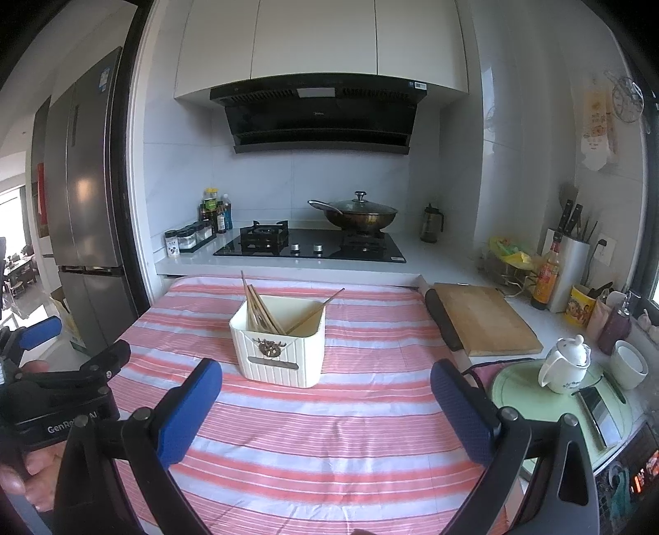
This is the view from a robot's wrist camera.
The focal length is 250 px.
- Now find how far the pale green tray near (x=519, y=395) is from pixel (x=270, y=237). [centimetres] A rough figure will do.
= 105
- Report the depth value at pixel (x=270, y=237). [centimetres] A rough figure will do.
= 109
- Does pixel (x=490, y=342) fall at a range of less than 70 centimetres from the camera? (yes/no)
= yes
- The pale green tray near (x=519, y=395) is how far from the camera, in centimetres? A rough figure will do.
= 31
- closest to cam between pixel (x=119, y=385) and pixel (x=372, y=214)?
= pixel (x=119, y=385)
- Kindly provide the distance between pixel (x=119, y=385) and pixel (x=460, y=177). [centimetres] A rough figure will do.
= 135
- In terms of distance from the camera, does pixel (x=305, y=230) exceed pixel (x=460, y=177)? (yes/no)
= yes
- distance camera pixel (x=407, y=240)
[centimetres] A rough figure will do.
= 121
